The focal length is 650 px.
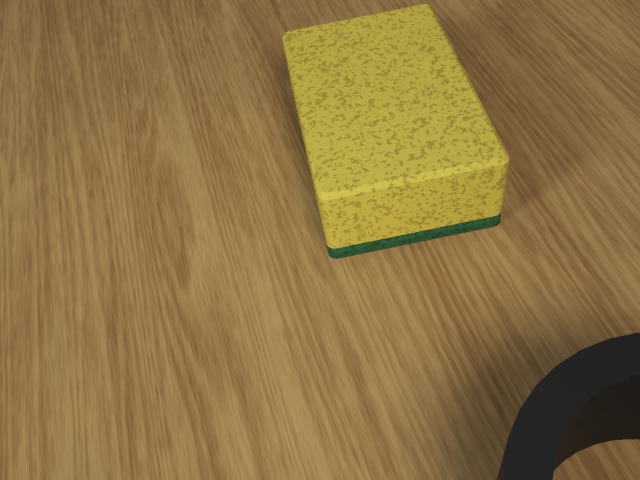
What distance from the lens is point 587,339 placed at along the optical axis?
0.237 metres

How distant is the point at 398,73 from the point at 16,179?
0.198 m

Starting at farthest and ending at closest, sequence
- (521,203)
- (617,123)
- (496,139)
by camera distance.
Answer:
1. (617,123)
2. (521,203)
3. (496,139)

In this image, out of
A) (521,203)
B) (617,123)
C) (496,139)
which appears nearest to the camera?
(496,139)

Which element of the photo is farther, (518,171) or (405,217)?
(518,171)

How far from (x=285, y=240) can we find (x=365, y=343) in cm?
6.3

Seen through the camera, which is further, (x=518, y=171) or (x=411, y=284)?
(x=518, y=171)

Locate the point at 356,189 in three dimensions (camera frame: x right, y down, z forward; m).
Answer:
(0.014, -0.019, 0.244)

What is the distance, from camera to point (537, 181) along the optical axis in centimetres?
28.8

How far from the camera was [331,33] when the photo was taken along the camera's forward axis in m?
0.309

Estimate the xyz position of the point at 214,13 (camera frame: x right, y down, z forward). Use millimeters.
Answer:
(-66, -141, 407)

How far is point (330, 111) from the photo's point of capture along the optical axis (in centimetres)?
27.3

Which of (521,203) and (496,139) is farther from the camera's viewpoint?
(521,203)

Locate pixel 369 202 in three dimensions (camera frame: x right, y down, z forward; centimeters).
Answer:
(1.9, -1.4, 24.9)

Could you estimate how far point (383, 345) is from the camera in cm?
24.6

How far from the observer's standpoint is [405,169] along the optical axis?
24.7cm

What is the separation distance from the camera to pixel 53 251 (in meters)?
0.296

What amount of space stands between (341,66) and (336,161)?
6.0 cm

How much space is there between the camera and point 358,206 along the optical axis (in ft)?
0.820

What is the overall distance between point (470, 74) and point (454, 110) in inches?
3.38

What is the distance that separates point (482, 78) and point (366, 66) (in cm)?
7.9

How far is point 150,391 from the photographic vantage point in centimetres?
24.5

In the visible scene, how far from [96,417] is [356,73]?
177 mm
